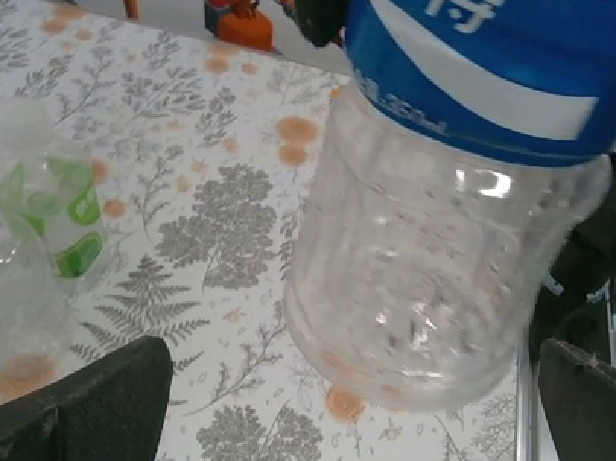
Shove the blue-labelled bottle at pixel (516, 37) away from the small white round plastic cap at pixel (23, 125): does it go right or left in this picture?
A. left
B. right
B
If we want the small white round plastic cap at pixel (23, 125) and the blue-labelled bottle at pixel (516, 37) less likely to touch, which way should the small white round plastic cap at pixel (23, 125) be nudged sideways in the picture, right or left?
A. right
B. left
B
